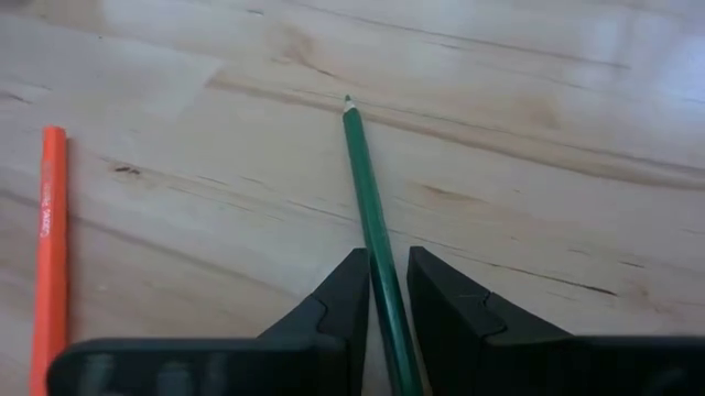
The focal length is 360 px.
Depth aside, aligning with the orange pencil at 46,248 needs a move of 109 mm to the left and 1 mm up.
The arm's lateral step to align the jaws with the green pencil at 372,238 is 5 mm to the left.
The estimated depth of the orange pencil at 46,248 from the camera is 114 mm.
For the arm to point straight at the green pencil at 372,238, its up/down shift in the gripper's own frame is 5 mm up.
